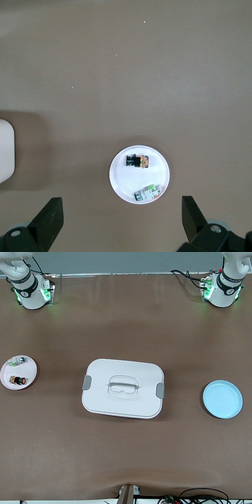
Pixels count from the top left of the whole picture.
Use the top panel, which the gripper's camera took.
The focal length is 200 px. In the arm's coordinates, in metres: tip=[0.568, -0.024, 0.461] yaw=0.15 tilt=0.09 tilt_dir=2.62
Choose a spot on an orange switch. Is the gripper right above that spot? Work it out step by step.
Orange switch: at (138, 161)
Spot straight below the gripper: (142, 137)
Error right in the picture ≈ -0.011 m
Error up in the picture ≈ -0.069 m
Picture right, in the arm's axes = (cos(yaw), sin(yaw)) = (cos(0.15), sin(0.15)) = (0.989, 0.149)
Picture up, in the arm's axes = (-sin(yaw), cos(yaw)) = (-0.149, 0.989)
Move = error right × picture right + error up × picture up = -0.011 × (0.989, 0.149) + (-0.069) × (-0.149, 0.989) = (-0.001, -0.070) m
New position = tip + move = (0.568, -0.024) + (-0.001, -0.070) = (0.567, -0.094) m
Distance to move = √((-0.001)² + (-0.070)²) = 0.070 m
Lined up (within 0.02 m)? 0.070 ≥ 0.02, so no
